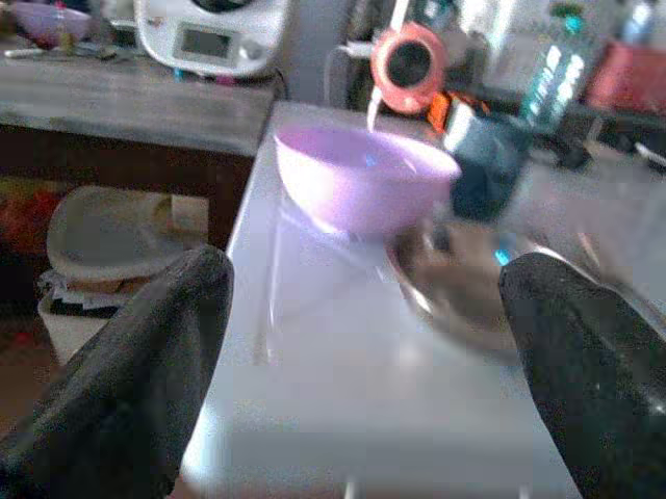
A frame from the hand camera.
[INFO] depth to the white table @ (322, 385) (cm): 19.2
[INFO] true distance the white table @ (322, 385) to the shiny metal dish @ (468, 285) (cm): 13.4
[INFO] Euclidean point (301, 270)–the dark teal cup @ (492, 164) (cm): 18.5
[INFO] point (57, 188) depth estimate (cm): 107.5
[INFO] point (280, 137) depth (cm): 32.4
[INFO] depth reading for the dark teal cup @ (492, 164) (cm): 34.4
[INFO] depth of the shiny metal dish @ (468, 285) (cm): 28.0
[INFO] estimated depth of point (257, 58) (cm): 80.1
